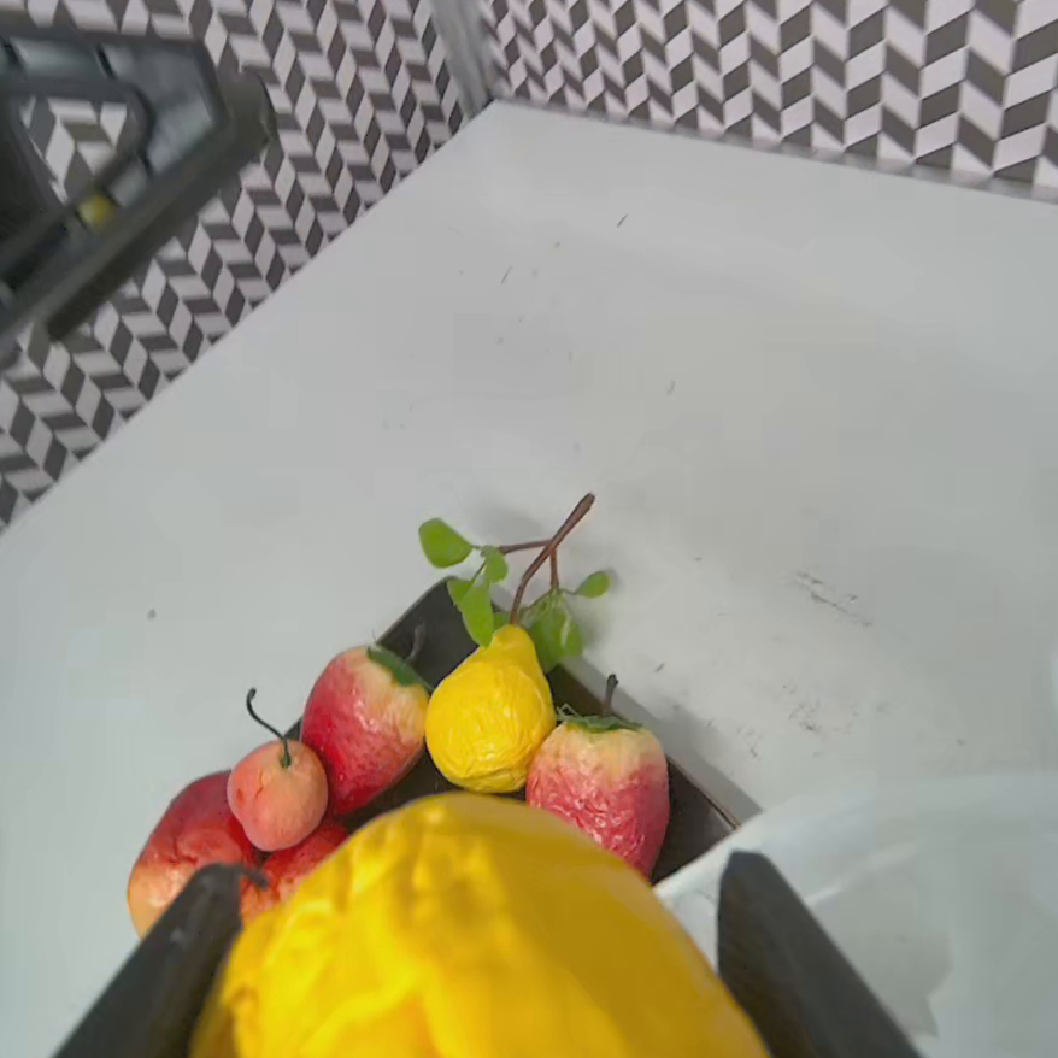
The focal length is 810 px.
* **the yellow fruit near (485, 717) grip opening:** 5.6 cm
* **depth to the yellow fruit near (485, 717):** 33.0 cm
